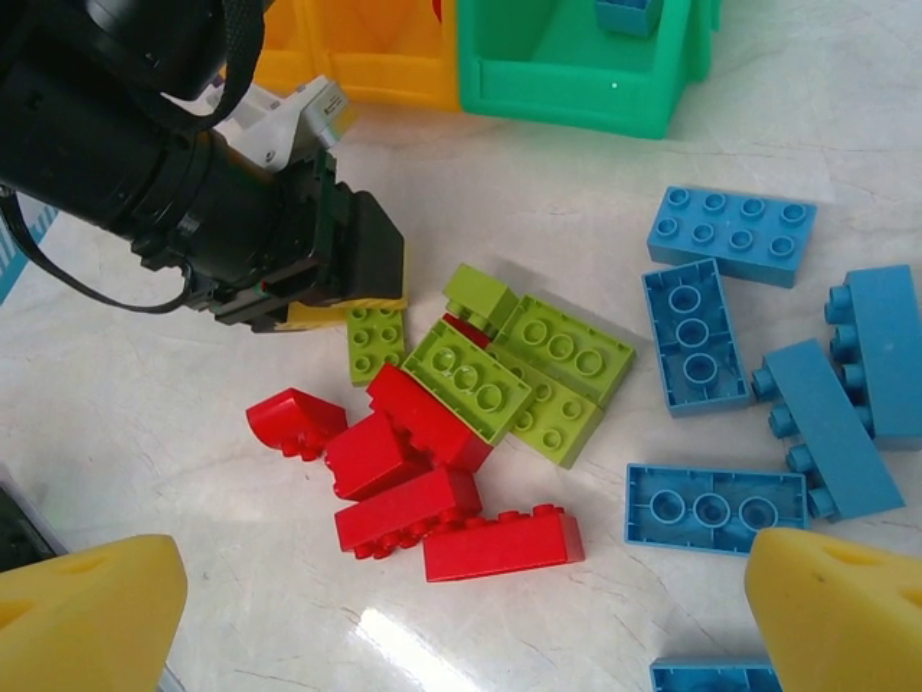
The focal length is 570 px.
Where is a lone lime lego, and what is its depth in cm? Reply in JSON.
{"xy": [375, 342], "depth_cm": 31.6}
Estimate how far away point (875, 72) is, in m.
0.264
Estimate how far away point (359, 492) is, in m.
0.277
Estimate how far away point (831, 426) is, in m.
0.199
